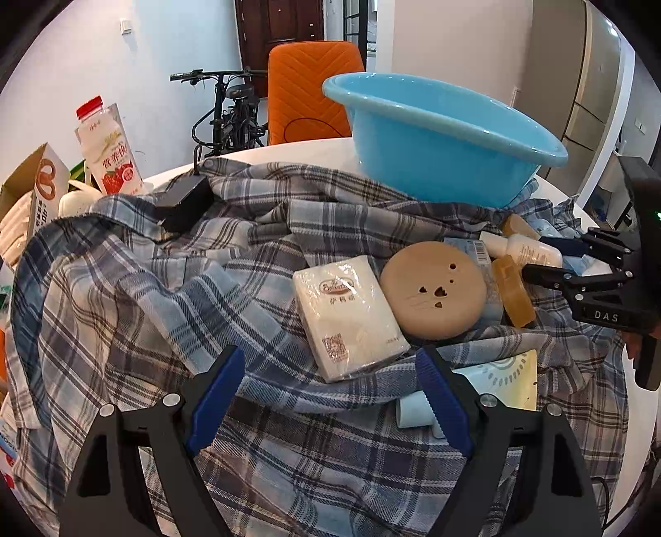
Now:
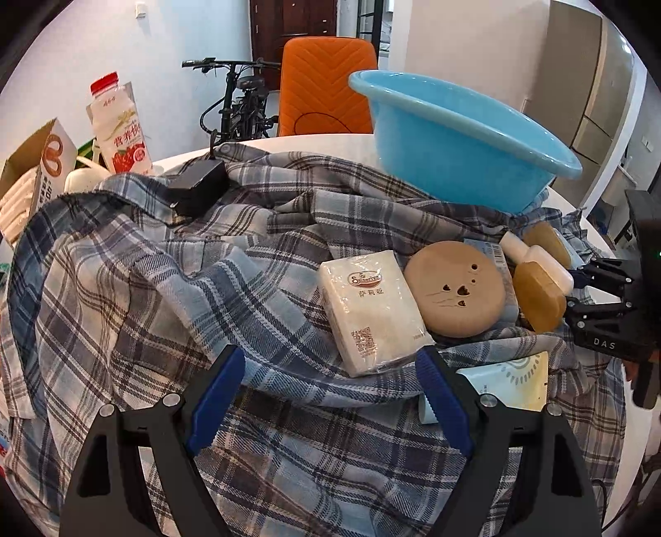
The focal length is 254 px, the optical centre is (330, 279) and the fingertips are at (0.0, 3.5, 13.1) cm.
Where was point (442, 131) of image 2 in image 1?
[421, 133]
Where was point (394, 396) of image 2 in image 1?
[367, 402]
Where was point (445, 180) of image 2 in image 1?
[426, 180]
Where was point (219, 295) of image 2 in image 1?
[194, 307]
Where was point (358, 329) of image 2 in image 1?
[329, 336]
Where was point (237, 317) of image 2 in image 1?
[213, 328]
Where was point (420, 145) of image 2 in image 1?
[399, 147]
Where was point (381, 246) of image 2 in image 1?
[357, 251]
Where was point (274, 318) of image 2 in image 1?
[249, 328]
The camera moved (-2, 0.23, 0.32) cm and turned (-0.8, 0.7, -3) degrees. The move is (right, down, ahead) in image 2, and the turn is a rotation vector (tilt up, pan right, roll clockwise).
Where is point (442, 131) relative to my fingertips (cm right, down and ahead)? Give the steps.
Match in image 1: (421, 133)
Lens distortion: too large to triangulate
Depth by eye ≈ 16.8 cm
Right of the camera ≈ 9.2 cm
Down from the camera ≈ -12.1 cm
From the fingertips = (right, down, depth) − fingertips = (9.2, -12.1, 16.8) − (0.0, 3.5, 13.1) = (9.2, -15.6, 3.7) cm
Is that point where the fingertips would close? no
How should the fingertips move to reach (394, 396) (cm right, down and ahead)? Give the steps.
Match in image 1: (367, 402)
Lens distortion: too large to triangulate
Depth by eye ≈ 12.6 cm
Right of the camera ≈ 3.5 cm
Down from the camera ≈ 6.4 cm
From the fingertips = (right, down, depth) − fingertips = (3.5, 6.4, 12.6) − (0.0, 3.5, 13.1) = (3.5, 2.9, -0.5) cm
Is that point where the fingertips would close? no
